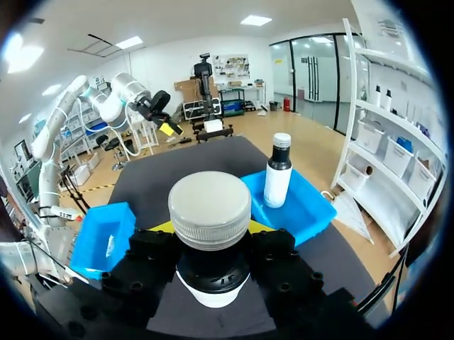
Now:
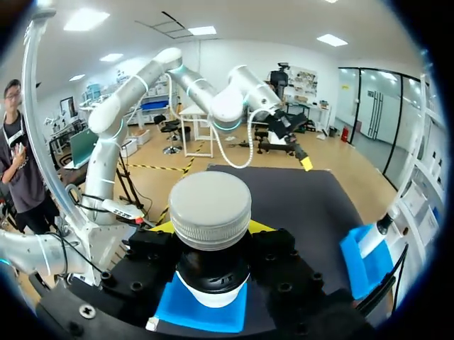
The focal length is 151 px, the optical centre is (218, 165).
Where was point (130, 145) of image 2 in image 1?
[82, 172]
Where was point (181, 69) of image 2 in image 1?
[89, 91]
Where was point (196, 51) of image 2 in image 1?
[127, 64]
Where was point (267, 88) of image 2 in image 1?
[136, 83]
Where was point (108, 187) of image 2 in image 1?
[53, 197]
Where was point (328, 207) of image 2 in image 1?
[230, 166]
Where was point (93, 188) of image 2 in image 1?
[44, 201]
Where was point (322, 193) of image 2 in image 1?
[226, 156]
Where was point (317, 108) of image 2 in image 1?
[253, 87]
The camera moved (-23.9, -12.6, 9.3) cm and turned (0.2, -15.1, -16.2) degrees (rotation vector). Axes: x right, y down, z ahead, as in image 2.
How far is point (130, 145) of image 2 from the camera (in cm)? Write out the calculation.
Same point in image 1: (82, 172)
Lens distortion: too large to triangulate
Estimated depth ≈ 243.0 cm
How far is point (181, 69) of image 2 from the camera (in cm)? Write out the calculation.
Same point in image 1: (89, 91)
Lens distortion: too large to triangulate
Estimated depth ≈ 54.1 cm
